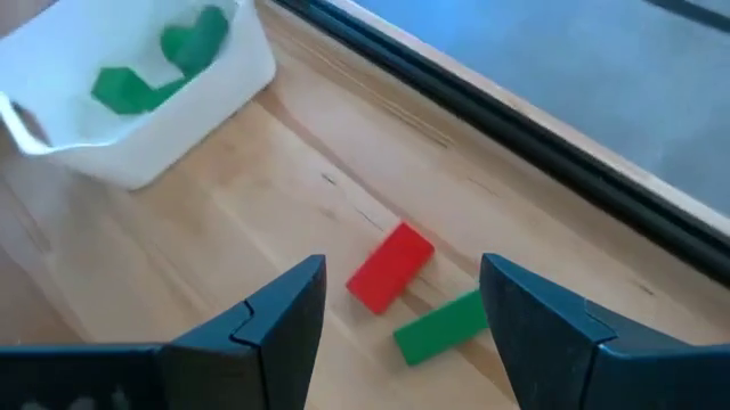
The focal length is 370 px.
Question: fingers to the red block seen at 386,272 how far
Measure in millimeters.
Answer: 146 millimeters

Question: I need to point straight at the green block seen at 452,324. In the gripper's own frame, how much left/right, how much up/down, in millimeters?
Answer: 40 millimeters right; 98 millimeters down

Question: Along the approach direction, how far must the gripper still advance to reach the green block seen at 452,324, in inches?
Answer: 3.9 inches

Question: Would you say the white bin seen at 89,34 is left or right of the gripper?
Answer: left

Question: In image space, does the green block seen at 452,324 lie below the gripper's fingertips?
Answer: yes

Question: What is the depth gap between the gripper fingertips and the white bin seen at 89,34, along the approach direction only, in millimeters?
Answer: 270 millimeters

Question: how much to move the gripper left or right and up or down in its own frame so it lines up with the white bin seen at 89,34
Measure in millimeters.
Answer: 269 millimeters left; 85 millimeters up

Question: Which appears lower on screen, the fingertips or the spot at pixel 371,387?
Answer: the spot at pixel 371,387

